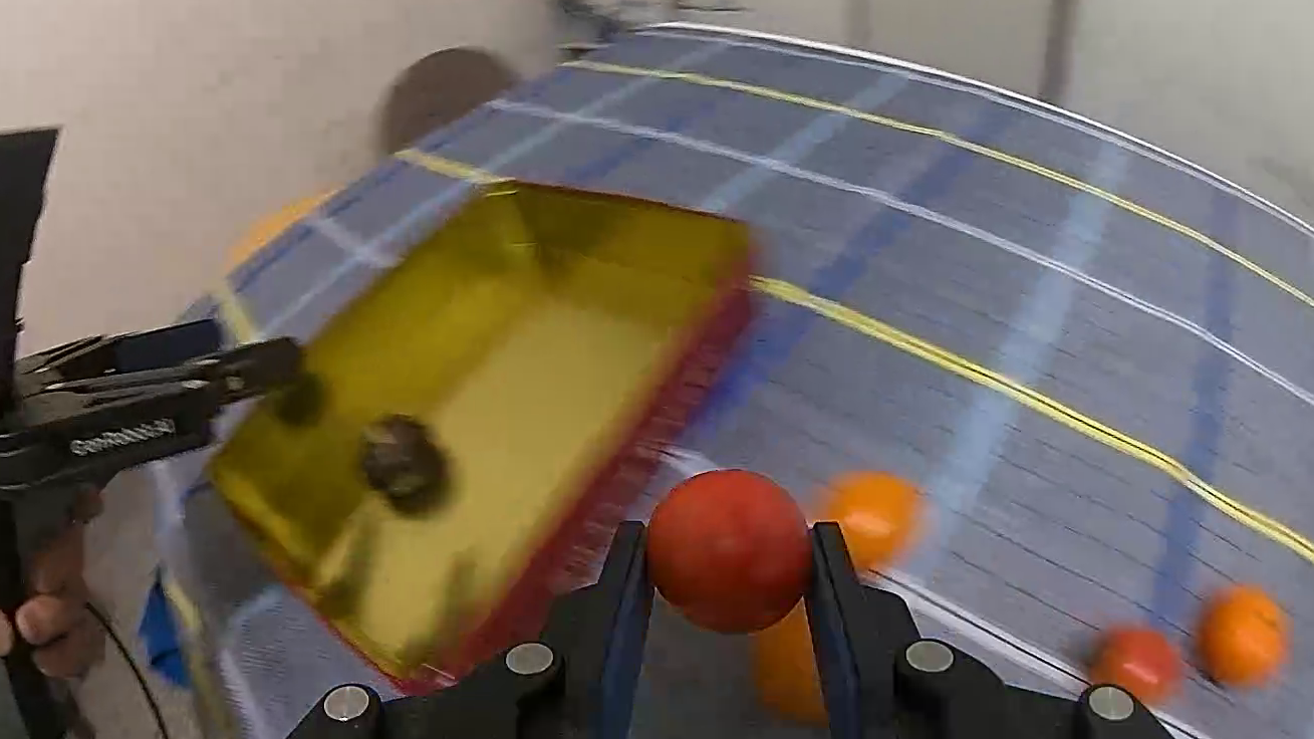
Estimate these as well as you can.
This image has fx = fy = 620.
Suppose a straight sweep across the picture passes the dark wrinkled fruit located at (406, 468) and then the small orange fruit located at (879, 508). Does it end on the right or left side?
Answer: right
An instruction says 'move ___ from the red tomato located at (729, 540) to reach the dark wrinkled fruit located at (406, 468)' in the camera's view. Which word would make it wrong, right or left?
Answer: right
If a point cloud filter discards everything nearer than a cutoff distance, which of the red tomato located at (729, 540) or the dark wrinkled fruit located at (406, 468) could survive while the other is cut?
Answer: the dark wrinkled fruit
